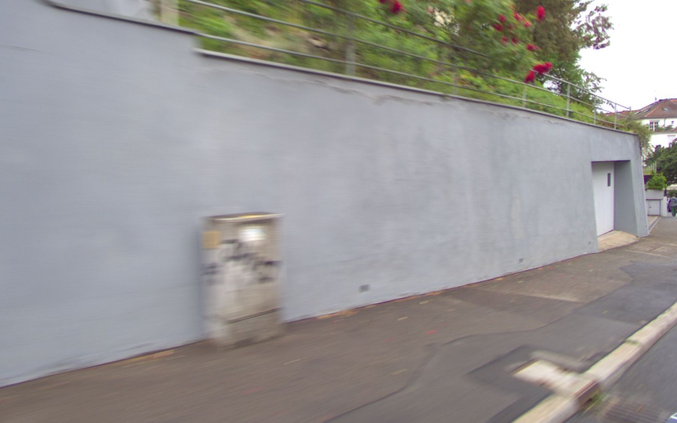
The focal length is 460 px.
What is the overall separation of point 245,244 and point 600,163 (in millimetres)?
13238

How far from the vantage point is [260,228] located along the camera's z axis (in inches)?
159

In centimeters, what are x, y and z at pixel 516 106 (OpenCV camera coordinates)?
(322, -184, 840)

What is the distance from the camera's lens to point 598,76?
54.4 feet

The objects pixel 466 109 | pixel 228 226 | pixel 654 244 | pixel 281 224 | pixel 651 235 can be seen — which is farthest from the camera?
pixel 651 235

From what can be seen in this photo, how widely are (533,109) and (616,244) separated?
6.11m

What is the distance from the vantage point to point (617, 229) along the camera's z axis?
49.5ft

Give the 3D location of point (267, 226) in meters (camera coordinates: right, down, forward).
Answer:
(-0.64, 0.13, 4.09)

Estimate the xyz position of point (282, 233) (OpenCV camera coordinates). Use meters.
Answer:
(-0.59, 0.21, 4.67)

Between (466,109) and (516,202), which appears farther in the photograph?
(516,202)

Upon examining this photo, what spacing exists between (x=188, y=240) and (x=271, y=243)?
0.73 m

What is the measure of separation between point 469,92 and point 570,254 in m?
4.11

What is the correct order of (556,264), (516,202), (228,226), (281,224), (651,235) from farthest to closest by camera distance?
(651,235)
(556,264)
(516,202)
(281,224)
(228,226)

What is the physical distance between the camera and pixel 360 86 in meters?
5.57

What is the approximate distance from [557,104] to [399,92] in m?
6.49

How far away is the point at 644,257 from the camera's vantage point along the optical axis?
10.7 m

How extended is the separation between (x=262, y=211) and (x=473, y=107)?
14.4ft

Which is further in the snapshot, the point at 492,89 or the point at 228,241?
the point at 492,89

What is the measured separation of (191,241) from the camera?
13.2 ft

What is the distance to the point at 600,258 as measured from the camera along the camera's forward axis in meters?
9.91

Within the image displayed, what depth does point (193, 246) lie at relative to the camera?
13.2 ft

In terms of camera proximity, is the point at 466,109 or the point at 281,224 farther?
the point at 466,109

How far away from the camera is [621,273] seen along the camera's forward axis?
8148 mm
